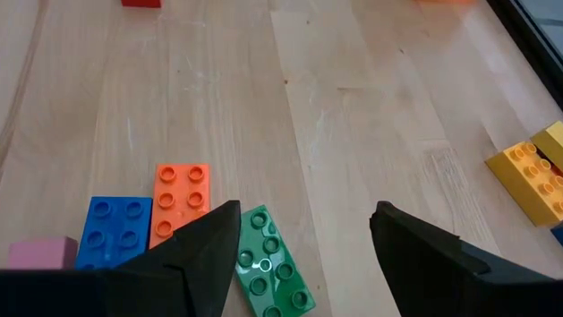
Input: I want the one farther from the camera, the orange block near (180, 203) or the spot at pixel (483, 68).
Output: the spot at pixel (483, 68)
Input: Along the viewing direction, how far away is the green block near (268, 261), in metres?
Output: 0.160m
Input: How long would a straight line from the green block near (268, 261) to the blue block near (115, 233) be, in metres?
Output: 0.083m
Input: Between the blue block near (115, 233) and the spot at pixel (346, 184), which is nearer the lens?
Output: the blue block near (115, 233)
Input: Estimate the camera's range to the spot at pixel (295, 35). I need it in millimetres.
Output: 280mm
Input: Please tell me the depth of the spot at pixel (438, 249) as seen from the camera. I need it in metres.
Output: 0.068m
